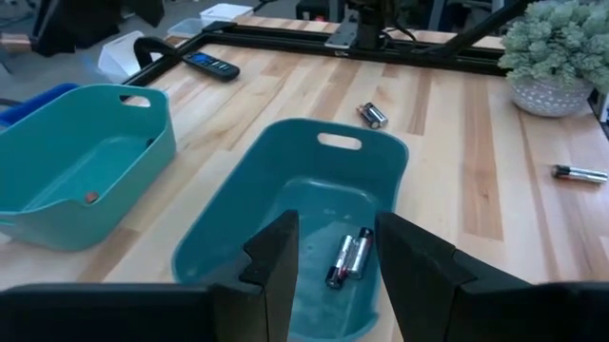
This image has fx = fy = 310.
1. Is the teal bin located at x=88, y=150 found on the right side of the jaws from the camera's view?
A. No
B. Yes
A.
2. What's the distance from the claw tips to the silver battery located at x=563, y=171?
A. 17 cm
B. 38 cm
B.
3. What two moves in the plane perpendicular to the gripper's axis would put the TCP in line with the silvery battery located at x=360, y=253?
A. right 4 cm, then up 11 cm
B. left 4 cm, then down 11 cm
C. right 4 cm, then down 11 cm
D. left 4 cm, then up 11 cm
C.
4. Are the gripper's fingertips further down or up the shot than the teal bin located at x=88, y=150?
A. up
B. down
B.
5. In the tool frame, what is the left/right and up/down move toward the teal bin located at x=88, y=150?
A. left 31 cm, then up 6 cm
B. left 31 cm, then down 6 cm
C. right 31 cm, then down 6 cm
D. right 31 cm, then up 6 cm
B.
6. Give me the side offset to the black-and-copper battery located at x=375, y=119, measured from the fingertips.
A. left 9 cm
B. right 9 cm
B.
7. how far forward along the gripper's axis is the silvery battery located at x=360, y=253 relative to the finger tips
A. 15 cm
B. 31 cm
A.
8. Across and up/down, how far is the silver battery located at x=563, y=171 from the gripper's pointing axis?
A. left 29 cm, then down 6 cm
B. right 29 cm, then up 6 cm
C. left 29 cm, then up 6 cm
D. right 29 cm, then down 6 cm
D.
